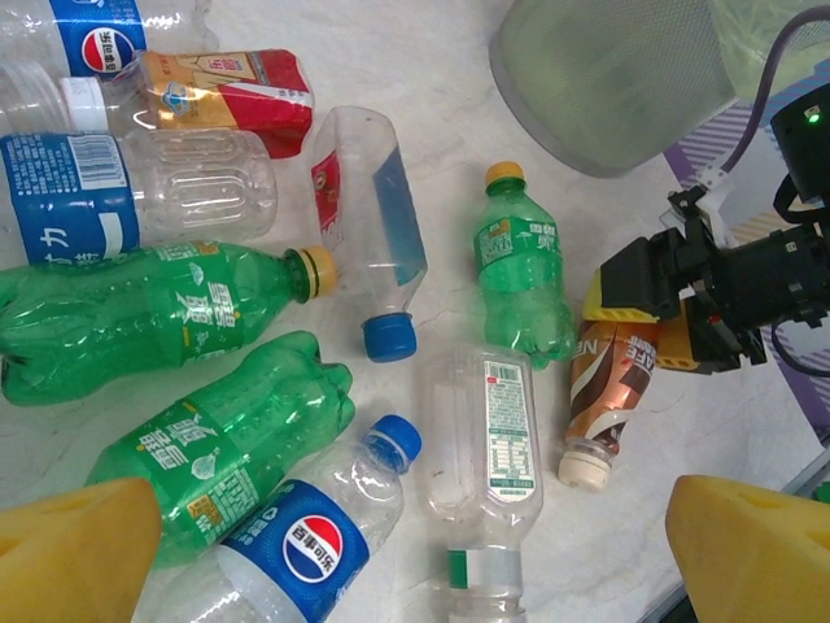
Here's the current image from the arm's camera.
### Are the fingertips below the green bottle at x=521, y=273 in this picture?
Yes.

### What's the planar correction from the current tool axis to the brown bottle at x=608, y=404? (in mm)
In gripper coordinates, pointing the fingers straight at the brown bottle at x=608, y=404 calls for a shift of 140mm to the right and 140mm down.

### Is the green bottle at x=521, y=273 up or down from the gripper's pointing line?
For pointing at the green bottle at x=521, y=273, the required vertical shift in gripper coordinates is down.

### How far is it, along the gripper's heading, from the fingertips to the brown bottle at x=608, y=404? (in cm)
Around 22.2cm forward.

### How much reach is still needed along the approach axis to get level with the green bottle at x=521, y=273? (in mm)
256mm.

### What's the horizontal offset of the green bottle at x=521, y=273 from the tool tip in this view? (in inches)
Approximately 3.1in to the right.

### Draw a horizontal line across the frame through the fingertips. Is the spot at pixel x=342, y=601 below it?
Yes.

